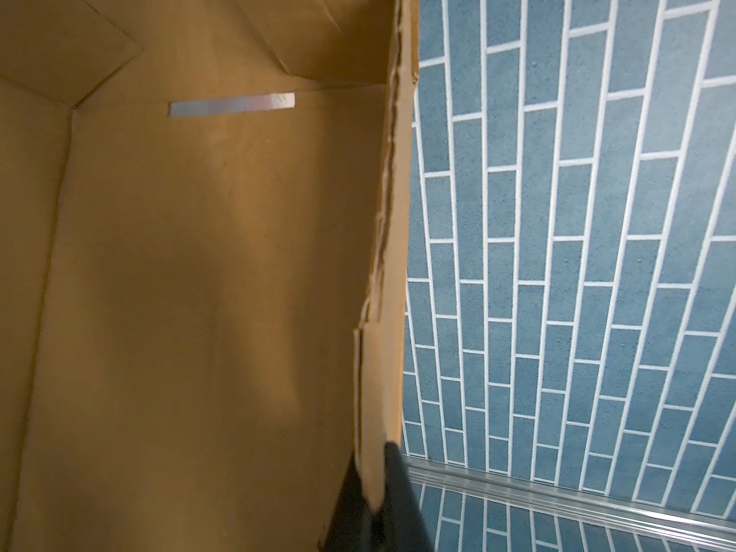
Q: wrist cam says up or down from the gripper axis for the cardboard at pixel (145, 294)? Return JSON.
A: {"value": "up"}
Q: Would a 1 inch advance of the TCP along its approach vector fall short of the cardboard at pixel (145, 294)? Return JSON.
A: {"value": true}
Q: Is the cardboard at pixel (145, 294) further left than the gripper is? Return JSON.
A: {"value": true}
